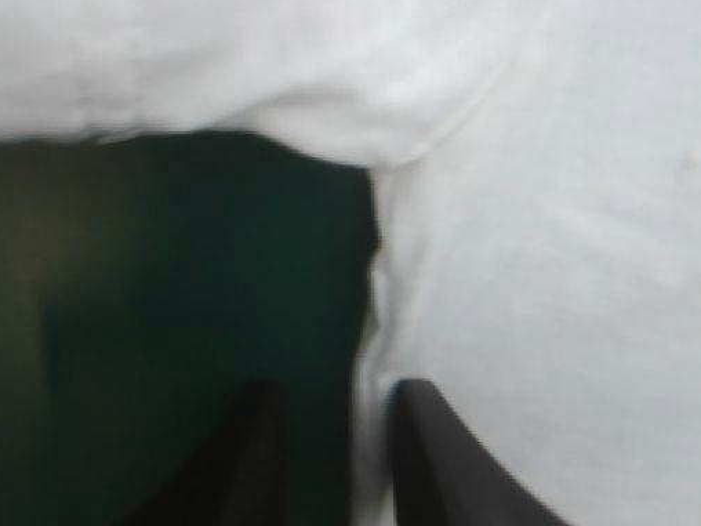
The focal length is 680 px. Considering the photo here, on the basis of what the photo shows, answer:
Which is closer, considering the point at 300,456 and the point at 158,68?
the point at 158,68

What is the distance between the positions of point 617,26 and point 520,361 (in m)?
0.057

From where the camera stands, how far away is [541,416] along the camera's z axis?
125 mm

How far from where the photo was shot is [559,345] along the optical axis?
0.121 meters

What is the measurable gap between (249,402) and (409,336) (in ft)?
0.099

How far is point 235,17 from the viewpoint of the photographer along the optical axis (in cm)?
8.7

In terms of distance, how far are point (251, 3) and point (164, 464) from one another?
0.080m

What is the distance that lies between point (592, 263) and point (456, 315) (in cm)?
2.4

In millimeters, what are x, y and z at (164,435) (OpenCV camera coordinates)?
(-32, 30, 120)

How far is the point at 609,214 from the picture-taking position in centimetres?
11.4

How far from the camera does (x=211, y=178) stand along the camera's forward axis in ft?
0.349

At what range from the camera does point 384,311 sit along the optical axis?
115mm

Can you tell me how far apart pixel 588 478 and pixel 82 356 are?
93 millimetres

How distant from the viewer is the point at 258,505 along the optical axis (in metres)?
0.089

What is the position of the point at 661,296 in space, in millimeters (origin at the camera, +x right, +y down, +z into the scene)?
(53, 6, 118)

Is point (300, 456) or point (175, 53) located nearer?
point (175, 53)

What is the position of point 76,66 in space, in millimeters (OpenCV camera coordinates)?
(-35, -25, 87)

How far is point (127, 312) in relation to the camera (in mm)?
112

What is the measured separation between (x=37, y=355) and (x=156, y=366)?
1.9 cm

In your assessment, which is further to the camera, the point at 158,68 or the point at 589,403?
the point at 589,403

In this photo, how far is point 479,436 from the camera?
0.126 m
